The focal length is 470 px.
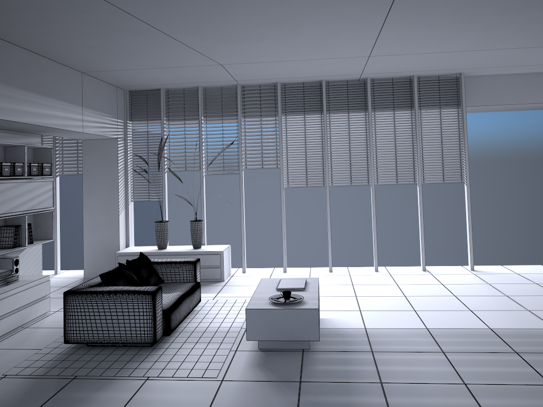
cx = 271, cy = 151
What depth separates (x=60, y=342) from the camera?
4573 mm

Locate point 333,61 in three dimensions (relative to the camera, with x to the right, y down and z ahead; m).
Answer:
(0.83, -1.21, 6.25)

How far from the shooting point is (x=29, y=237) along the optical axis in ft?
19.0

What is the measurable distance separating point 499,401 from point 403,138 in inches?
185

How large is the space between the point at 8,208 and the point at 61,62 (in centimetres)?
188

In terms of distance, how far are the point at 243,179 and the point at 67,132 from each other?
2714mm

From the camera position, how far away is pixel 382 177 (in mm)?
7461

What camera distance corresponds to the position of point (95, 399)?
336 cm

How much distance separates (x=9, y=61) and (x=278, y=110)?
3.89m

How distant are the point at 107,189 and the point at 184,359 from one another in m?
4.09

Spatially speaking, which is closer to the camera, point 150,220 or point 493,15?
point 493,15

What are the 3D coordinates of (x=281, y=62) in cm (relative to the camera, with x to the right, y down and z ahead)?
(13, -119, 625)

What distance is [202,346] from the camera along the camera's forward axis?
14.2ft

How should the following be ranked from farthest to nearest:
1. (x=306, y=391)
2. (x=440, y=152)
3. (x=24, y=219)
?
(x=440, y=152) → (x=24, y=219) → (x=306, y=391)

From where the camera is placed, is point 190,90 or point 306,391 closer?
point 306,391

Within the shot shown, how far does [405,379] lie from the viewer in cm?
354

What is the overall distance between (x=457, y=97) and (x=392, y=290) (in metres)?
3.38

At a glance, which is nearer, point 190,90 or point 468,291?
point 468,291

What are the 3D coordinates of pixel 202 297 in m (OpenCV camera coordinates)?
(-0.90, 1.90, 6.07)

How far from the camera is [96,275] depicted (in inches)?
294

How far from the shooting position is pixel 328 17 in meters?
4.45

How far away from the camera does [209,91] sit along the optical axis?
8007 millimetres

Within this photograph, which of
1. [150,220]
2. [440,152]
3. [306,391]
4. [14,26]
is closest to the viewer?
[306,391]
